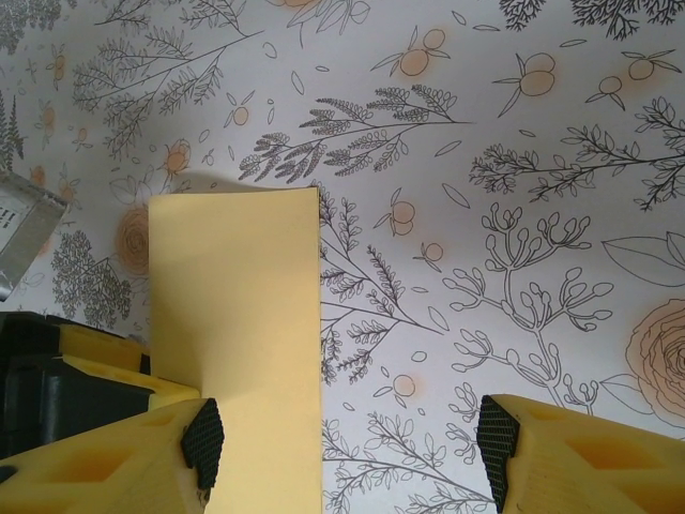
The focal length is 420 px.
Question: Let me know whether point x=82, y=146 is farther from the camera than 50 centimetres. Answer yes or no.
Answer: No.

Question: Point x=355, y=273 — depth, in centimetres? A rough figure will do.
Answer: 18 centimetres.

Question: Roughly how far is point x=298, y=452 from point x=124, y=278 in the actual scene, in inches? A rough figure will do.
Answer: 6 inches.

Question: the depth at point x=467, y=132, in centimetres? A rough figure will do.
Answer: 16 centimetres.

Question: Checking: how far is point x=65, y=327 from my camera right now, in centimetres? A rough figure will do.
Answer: 20 centimetres.

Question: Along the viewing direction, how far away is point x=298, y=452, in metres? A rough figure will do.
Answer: 0.19 metres.

